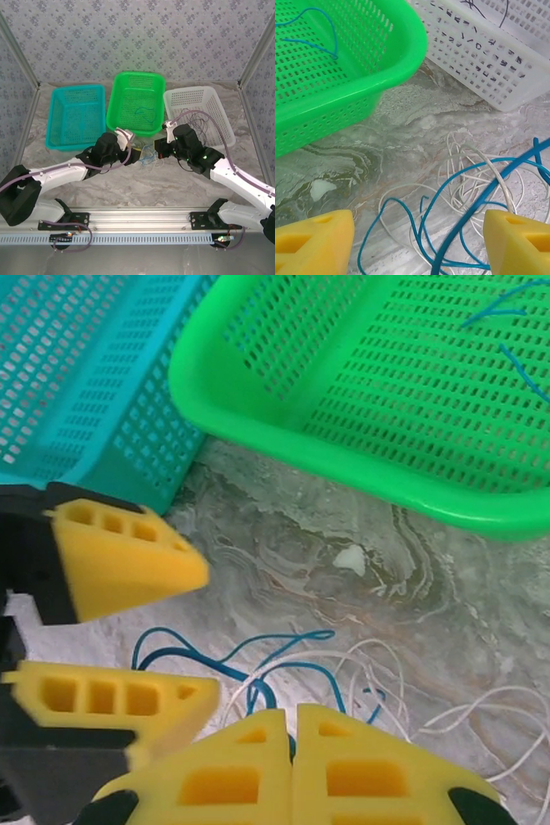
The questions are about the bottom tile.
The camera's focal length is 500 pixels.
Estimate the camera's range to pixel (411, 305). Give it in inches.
14.4 inches

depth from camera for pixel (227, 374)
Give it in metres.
0.318 metres

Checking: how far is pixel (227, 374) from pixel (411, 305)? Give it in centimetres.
15.5 centimetres

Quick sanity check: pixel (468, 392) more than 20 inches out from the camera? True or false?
false

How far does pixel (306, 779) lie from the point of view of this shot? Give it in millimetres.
67 millimetres

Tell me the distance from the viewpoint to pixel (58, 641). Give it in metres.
0.378 metres

